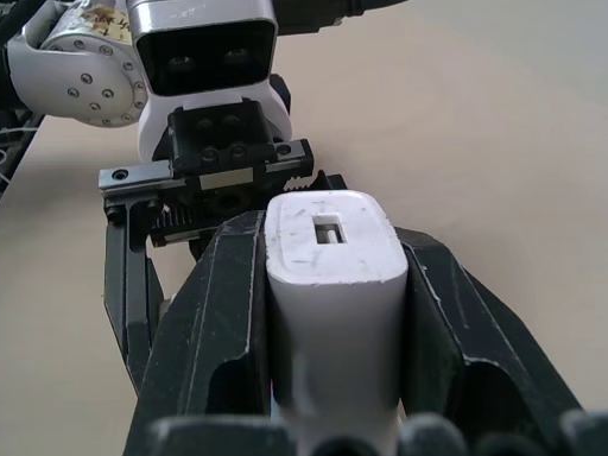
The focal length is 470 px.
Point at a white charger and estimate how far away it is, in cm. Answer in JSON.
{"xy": [336, 263], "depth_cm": 7.2}
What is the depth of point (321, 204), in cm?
8.8
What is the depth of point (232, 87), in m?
0.17
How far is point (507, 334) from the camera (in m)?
0.06
